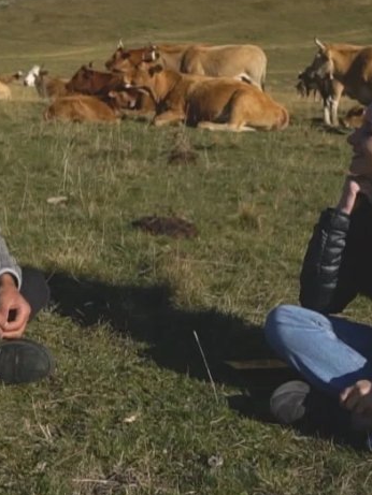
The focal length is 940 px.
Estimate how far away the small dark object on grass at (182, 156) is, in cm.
1014.8
